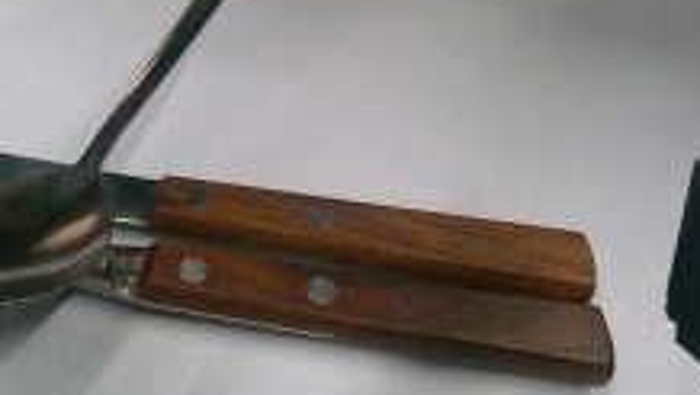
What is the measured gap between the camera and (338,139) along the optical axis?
0.19 m

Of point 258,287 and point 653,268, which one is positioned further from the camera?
point 653,268

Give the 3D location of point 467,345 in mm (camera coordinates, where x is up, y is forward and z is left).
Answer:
(-29, 147, -23)

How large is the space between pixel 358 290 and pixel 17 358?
2.75 inches

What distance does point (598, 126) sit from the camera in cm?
20.8

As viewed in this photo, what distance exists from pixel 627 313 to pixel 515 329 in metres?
0.04

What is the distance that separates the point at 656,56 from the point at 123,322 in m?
0.19

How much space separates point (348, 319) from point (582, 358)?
1.87 inches

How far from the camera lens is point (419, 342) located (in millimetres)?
147

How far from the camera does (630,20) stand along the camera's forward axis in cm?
24.4

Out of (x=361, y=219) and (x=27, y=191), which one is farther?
(x=361, y=219)

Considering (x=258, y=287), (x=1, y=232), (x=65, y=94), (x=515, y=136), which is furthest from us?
(x=515, y=136)

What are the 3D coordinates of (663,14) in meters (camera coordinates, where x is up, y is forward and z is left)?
(0.064, 0.249, -0.107)

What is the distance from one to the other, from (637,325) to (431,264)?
0.171 feet

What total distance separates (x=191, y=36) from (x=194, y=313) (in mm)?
91

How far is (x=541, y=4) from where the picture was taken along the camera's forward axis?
0.24 m

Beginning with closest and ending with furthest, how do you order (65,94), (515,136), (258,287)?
(258,287) < (65,94) < (515,136)

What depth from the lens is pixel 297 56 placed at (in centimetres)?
20.2

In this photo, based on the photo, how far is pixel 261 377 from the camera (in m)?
0.14

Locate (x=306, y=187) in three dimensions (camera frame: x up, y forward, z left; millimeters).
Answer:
(3, 175, 11)

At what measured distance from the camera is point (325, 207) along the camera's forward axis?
0.517ft

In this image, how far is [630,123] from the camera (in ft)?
0.69
